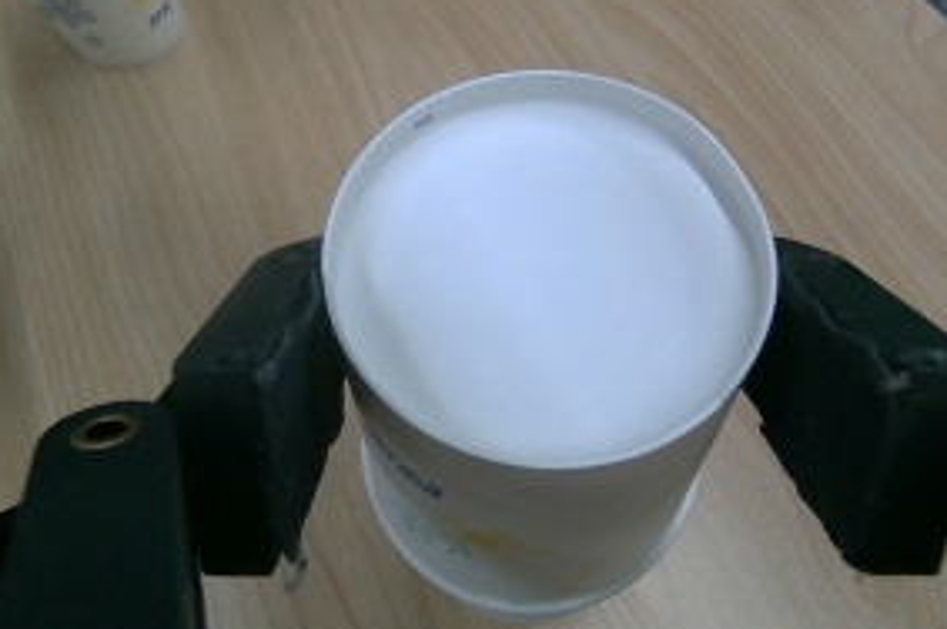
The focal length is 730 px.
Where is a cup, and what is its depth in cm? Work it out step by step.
Location: (550, 252)
Edges: (325, 246), (720, 421)
Apparent span = √((720 − 325)² + (421 − 246)²) = 432 px
True span ≈ 5.0 cm
Depth = focal length × true span / apparent span = 730 × 5.0 / 432 = 8.4 cm
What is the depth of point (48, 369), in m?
0.271
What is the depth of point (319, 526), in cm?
24.2
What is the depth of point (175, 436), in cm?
6.6
